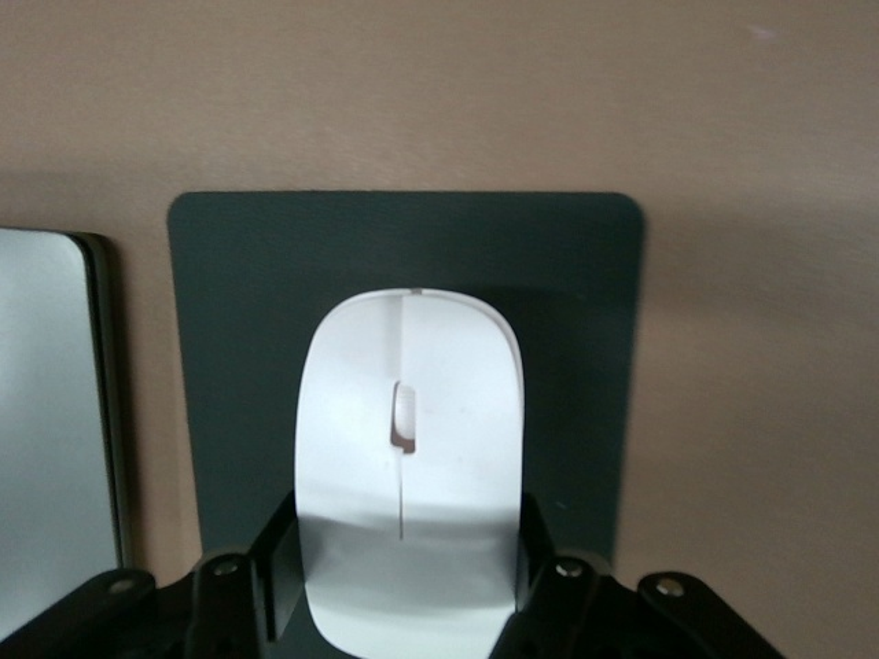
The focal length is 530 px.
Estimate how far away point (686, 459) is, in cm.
17.7
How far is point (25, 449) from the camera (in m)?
0.207
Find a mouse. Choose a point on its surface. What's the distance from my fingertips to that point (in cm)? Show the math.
Where the fingertips would meet: at (410, 536), depth ~ 16.4 cm
Mouse: at (408, 452), depth ~ 13.7 cm
Forward = object depth - fingertip depth = 13.7 - 16.4 = -2.7 cm
Right of the fingertips ~ 0.1 cm
Down from the fingertips ~ -3.2 cm
Total distance = sqrt(forward**2 + right**2 + down**2) = sqrt((-2.7)**2 + 0.1**2 + (-3.2)**2) = 4.2 cm
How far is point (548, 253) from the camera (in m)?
0.168
